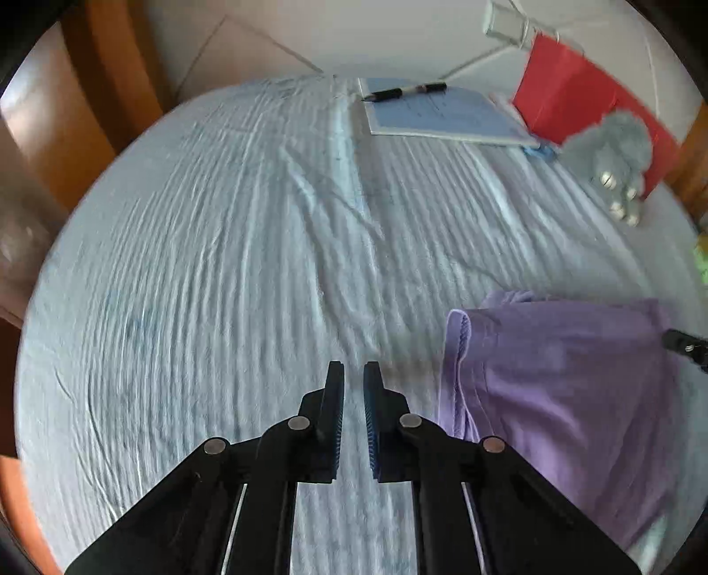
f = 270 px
Roughly how much farther back than the spot at pixel (165,450) is the spot at pixel (459,147)? Answer: 0.108 metres.
Estimate depth: the spot at pixel (563,422). Answer: 0.111 metres.
Depth reading at the spot at pixel (267,220)? Answer: 0.185 metres.
Estimate how far from the lens the spot at pixel (504,221) is. Answer: 0.188 metres.
Is the spot at pixel (576,260) less than 0.08 metres out from the lens? (Y/N) Answer: N.
From this vantage point, how far off is the spot at pixel (288,447)? Answer: 0.066 metres.
